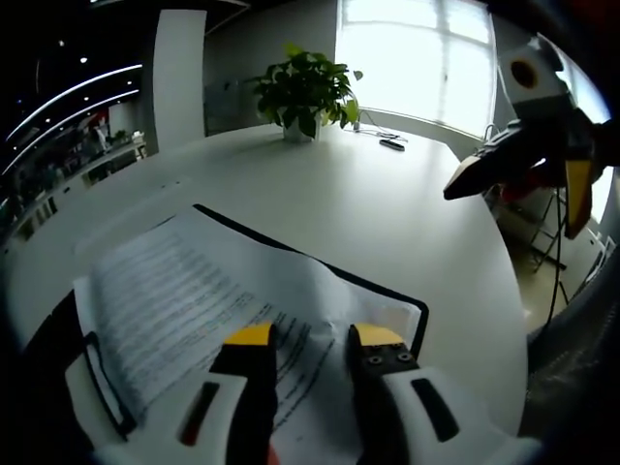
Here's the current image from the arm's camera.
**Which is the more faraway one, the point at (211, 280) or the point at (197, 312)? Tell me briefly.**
I think the point at (211, 280).

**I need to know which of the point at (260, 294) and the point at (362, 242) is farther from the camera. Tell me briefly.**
Farther: the point at (362, 242)

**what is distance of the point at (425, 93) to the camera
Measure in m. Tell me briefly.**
Approximately 1.507 metres.

